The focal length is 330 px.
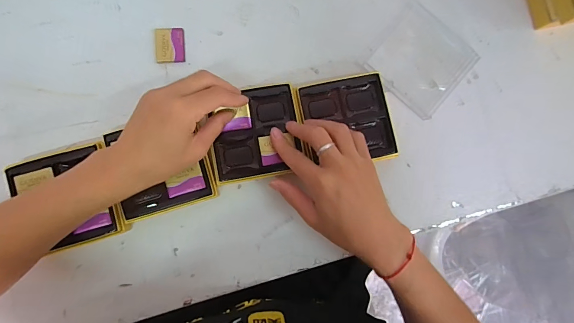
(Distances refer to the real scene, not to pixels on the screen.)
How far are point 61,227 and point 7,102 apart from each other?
18.8 centimetres

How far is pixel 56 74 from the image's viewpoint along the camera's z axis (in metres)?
0.36

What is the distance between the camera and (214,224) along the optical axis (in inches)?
14.46

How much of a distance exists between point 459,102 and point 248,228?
0.29 m

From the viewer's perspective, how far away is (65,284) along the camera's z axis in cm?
34.8

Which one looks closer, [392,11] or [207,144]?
[207,144]

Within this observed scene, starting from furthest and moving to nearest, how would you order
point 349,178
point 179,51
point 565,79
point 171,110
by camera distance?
point 565,79, point 179,51, point 349,178, point 171,110

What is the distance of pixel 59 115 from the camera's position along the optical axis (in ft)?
1.18

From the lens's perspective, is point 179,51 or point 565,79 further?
point 565,79

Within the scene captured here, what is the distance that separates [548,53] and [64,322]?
2.112ft

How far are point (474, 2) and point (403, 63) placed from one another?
122mm

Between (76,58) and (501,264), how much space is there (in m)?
0.90

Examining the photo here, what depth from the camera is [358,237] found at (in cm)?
29.9

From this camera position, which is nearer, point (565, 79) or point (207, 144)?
point (207, 144)

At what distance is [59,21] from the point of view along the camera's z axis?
1.199ft

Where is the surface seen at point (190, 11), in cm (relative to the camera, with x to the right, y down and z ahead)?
(-11.2, -17.5, 37.6)

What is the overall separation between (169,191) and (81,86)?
0.16m

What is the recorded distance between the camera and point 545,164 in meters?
0.41

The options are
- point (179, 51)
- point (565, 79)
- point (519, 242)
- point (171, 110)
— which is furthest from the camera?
point (519, 242)

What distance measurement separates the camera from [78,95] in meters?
0.36

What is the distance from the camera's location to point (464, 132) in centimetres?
40.2

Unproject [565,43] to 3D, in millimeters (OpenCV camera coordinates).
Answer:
(348, -148, 420)

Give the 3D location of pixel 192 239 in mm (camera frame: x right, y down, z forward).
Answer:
(-104, 86, 364)
